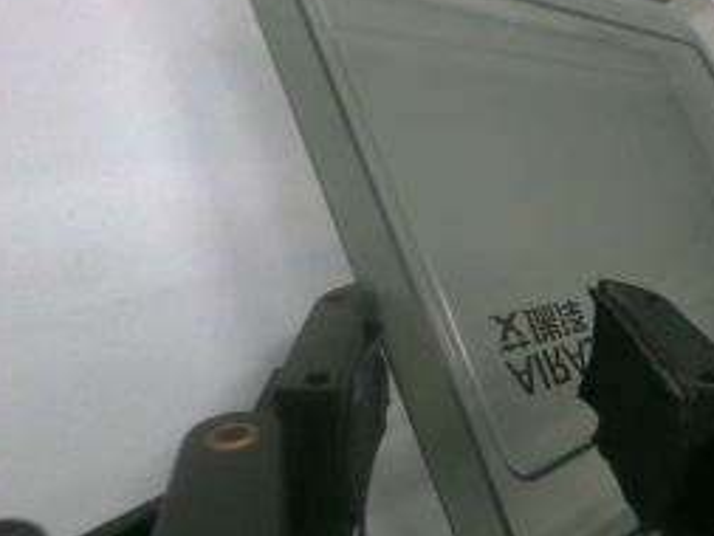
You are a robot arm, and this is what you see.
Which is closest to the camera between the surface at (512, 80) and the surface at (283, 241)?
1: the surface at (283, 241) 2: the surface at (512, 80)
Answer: 1
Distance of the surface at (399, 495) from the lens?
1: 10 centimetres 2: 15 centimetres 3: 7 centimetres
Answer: 1
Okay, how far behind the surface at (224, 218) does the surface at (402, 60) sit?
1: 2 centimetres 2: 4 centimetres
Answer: 2
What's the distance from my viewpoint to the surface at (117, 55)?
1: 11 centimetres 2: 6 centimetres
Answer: 1
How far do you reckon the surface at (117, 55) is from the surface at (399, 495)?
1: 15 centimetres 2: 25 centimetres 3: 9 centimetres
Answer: 3
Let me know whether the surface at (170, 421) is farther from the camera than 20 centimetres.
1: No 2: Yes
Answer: 1
